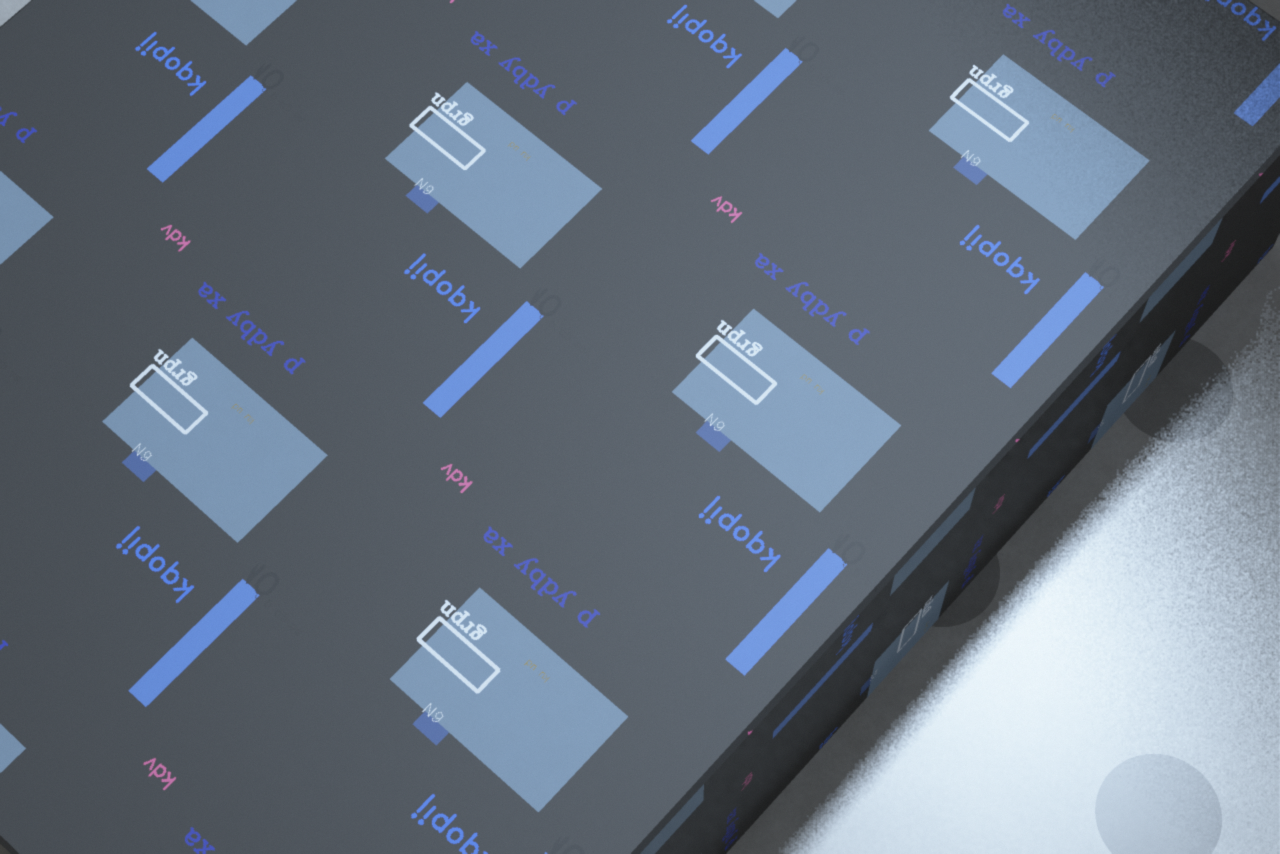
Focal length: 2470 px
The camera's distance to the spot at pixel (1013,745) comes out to 381 mm.
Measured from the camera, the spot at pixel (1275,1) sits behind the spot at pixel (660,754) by 111 mm.
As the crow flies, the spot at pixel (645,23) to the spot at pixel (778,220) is 38 mm.
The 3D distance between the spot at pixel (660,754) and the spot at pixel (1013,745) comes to 80 mm.
